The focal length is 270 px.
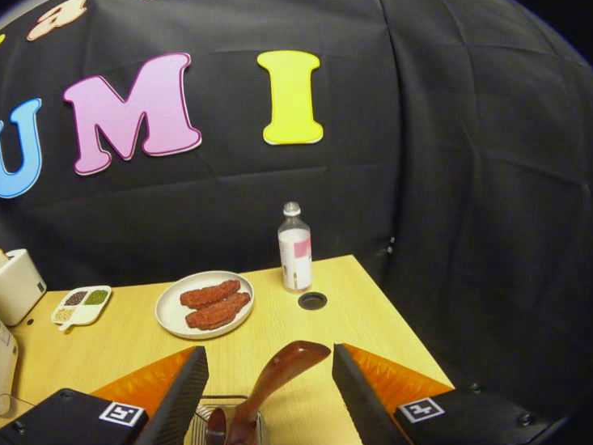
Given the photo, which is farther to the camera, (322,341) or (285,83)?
(285,83)

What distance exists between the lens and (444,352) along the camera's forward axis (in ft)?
2.146

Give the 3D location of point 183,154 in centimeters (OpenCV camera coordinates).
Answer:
(-27.3, -19.3, 57.5)

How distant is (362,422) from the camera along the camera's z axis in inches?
2.93

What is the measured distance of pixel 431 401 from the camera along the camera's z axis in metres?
0.062

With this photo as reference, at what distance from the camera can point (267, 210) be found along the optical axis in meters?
0.697

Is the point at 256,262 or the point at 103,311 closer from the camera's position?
the point at 103,311

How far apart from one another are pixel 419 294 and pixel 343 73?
0.810 meters

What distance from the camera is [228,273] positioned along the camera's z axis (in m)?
0.538

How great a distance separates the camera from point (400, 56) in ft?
2.068

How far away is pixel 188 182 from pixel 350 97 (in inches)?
20.70

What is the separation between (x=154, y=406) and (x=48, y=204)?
0.756 meters

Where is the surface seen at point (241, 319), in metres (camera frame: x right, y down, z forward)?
(-0.091, 0.187, 0.408)

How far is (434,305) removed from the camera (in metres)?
0.707

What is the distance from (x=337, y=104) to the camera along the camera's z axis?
65.8cm

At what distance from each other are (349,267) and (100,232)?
0.657m

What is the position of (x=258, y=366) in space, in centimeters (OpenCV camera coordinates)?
(-5.1, 24.3, 33.0)

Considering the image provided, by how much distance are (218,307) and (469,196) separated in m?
0.679

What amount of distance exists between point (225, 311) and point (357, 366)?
0.378 m

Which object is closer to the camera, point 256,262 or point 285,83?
point 285,83

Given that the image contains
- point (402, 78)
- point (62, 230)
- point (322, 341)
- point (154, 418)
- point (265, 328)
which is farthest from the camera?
point (402, 78)

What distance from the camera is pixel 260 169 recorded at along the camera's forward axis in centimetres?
65.2

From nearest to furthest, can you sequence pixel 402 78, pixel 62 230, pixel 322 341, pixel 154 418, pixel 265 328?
pixel 154 418, pixel 322 341, pixel 265 328, pixel 62 230, pixel 402 78
